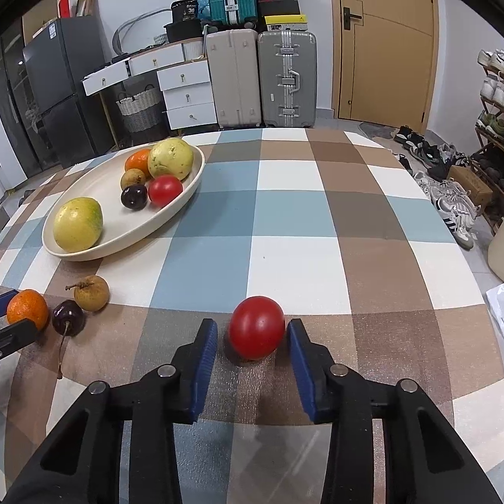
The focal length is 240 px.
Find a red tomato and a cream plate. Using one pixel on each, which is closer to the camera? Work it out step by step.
Red tomato: at (256, 328), depth ≈ 12.1 cm
Cream plate: at (112, 240), depth ≈ 16.9 cm
Comparison: 12.1 < 16.9
Answer: red tomato
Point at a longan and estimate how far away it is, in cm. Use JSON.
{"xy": [92, 293], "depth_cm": 15.0}
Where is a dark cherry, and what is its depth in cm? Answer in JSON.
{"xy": [68, 317], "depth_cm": 14.1}
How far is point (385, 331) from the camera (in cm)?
13.9
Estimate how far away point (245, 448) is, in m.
0.10
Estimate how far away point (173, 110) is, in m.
1.59
